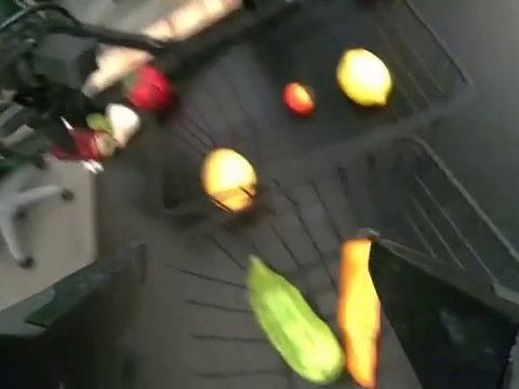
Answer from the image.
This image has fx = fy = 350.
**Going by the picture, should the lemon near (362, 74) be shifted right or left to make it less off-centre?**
left

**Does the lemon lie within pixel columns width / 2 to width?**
yes

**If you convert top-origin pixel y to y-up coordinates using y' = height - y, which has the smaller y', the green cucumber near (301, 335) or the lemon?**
the green cucumber

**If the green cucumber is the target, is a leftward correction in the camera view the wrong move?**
yes

